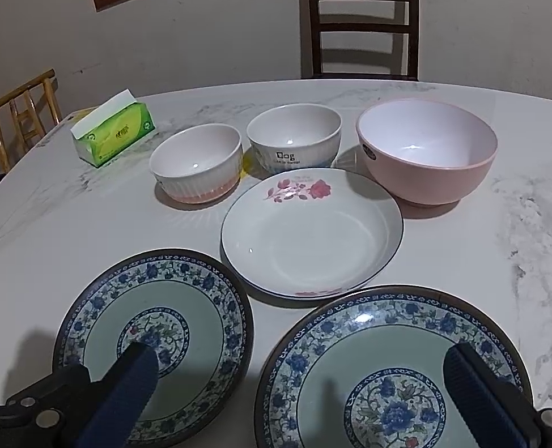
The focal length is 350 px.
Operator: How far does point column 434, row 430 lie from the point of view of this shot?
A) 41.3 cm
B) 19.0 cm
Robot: B
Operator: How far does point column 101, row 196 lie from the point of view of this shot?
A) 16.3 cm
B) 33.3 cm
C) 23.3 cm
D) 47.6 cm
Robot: D
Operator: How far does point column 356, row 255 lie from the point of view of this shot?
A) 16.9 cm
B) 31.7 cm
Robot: B
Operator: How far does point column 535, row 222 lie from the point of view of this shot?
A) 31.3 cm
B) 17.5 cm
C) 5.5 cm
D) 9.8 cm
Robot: A
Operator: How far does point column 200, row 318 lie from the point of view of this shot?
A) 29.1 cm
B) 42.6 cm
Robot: A
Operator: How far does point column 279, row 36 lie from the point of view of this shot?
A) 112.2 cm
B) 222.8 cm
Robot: A
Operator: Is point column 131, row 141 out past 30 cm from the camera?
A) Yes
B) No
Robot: A
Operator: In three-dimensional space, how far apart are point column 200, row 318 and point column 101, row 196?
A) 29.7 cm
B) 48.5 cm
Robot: A
